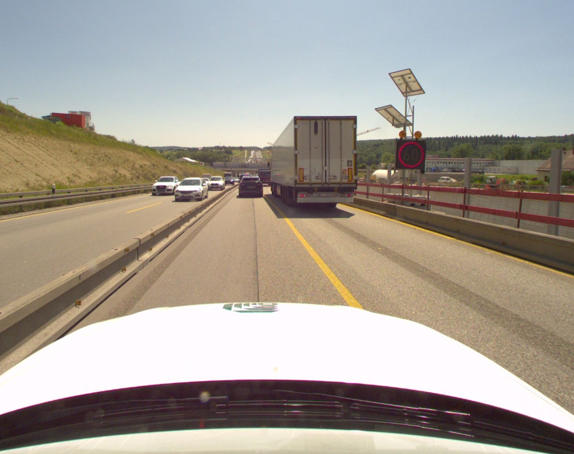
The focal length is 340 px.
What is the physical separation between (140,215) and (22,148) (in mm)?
20193

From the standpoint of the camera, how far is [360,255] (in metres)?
6.74

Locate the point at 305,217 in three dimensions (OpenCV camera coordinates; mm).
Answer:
(602, -367, 12613)

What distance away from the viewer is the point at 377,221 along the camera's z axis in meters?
11.8

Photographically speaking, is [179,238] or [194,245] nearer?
[194,245]

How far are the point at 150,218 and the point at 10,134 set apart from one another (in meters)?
24.5

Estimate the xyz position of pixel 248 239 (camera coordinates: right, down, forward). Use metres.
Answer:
(-0.94, 0.27, 8.11)

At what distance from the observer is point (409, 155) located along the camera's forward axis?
1622 cm

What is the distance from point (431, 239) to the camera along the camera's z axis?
870 centimetres

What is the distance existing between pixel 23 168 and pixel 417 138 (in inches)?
1002

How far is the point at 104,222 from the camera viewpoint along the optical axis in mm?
11054

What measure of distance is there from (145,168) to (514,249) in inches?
2149

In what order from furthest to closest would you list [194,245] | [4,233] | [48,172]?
[48,172]
[194,245]
[4,233]

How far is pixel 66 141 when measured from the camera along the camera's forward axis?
35.4m

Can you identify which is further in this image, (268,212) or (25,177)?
(25,177)

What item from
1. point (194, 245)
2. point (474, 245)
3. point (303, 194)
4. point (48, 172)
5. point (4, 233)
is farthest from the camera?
point (48, 172)

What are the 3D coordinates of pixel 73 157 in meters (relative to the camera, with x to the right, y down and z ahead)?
(-21.92, -6.82, 31.54)

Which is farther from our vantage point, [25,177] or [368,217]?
[25,177]

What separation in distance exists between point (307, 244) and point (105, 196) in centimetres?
1943

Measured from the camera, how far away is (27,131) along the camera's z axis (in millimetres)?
28735

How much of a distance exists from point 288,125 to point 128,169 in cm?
3606

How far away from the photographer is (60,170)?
85.2ft

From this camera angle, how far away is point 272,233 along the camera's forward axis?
9.18 metres
